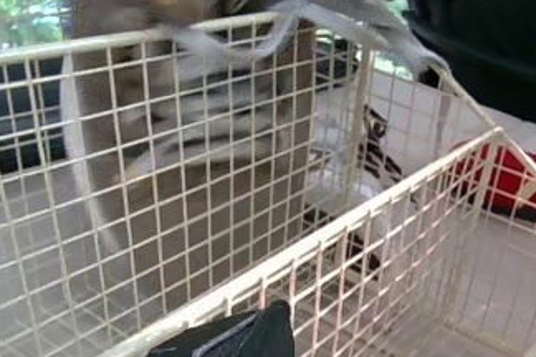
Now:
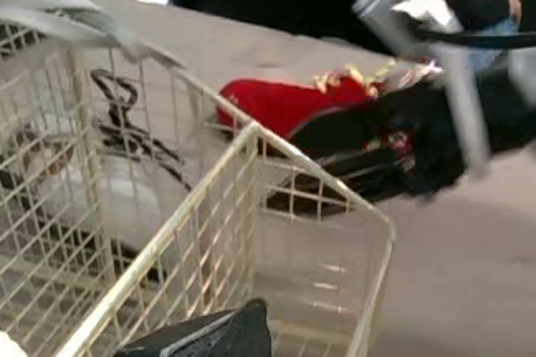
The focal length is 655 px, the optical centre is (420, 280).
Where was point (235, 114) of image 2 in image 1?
[476, 125]
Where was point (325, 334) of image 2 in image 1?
out of view
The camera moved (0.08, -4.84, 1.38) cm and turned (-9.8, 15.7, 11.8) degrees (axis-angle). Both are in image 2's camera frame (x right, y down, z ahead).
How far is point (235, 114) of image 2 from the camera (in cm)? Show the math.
Same point in image 1: (476, 125)
Lens distortion: small
Without the rotation = (476, 125) rotated by (9.8, -15.7, -11.8) degrees = (245, 6)
Disparity in y = 6 − 114 = -108 px
Pixels from centre = 6 − 280 = -274 px
Depth = (focal length × move down − pixels from centre × move ahead) / disparity = (655 × (-4.84) − (-274) × 1.38) / (-108) = (-3170.2 − (-378.12)) / (-108) = -2792.08 / (-108) = 25.9 cm
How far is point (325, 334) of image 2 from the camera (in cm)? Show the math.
Same point in image 1: out of view, so can't triangulate
Depth ≈ 35.6 cm
